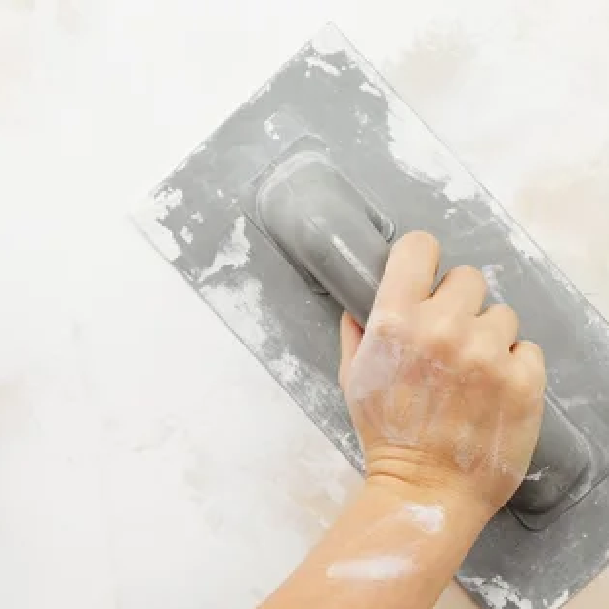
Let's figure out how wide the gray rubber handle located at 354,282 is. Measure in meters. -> 0.037 meters.
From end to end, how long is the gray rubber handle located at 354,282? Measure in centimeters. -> 20.1 centimeters.
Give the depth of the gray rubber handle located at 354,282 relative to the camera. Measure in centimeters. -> 64.8 centimeters.
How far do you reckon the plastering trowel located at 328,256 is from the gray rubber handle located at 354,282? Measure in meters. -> 0.016 meters.
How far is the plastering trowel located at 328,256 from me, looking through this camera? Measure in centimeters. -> 64.8 centimeters.
